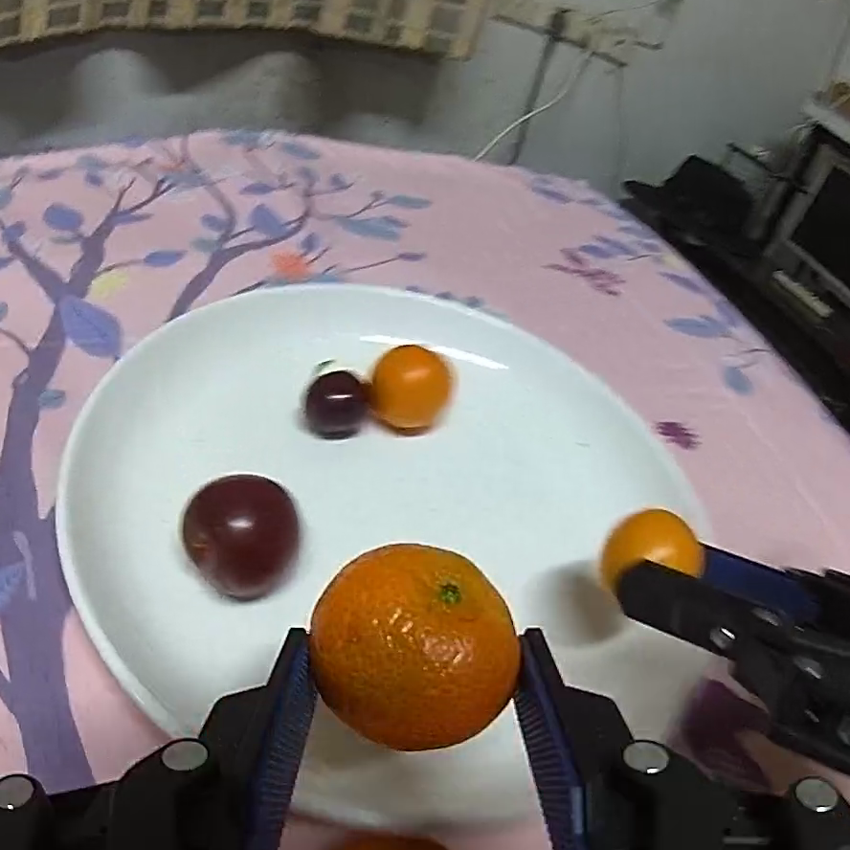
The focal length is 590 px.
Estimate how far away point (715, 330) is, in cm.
43.9
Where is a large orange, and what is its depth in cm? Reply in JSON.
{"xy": [413, 637], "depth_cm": 10.2}
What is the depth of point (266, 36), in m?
0.685
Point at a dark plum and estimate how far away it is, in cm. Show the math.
Location: (237, 521)
Endpoints: (200, 489), (284, 573)
Size in pixels = sqrt((284 - 200)^2 + (573 - 489)^2) = 119 px
Actual size: about 3.7 cm
Depth = focal length * actual size / size in pixels = 590 * 3.7 / 119 = 18.3 cm
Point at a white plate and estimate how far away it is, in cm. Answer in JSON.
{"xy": [535, 460], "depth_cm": 28.1}
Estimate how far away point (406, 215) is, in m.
0.439
